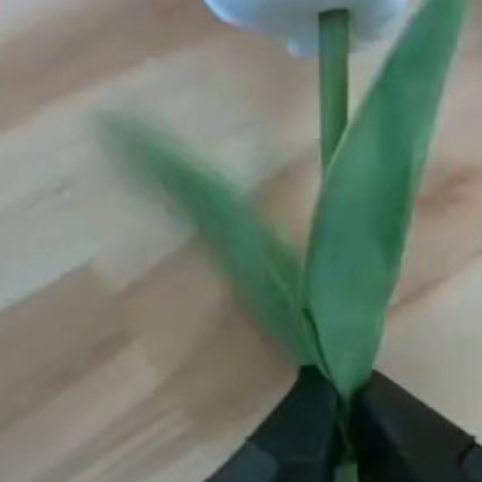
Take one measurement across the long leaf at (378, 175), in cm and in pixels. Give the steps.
Real size ≈ 1.6 cm
Edge pixels: (330, 163), (417, 185)
Size in the image = √((417 − 330)² + (185 − 163)²) = 90 px
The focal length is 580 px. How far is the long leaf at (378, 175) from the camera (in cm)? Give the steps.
Distance = focal length × real size / size in the image = 580 × 1.6 / 90 = 10.3 cm
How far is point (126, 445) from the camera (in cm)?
12.0
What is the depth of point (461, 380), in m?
0.134
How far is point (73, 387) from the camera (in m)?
0.116
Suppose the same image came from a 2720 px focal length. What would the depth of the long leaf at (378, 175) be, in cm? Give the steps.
Distance = focal length × real size / size in the image = 2720 × 1.6 / 90 = 48.4 cm
